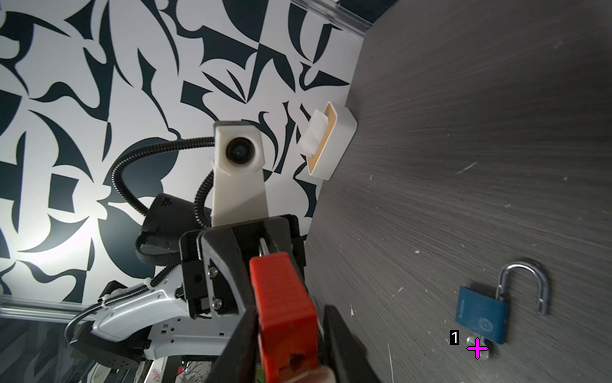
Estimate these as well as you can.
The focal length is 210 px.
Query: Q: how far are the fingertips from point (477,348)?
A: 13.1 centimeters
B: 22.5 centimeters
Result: B
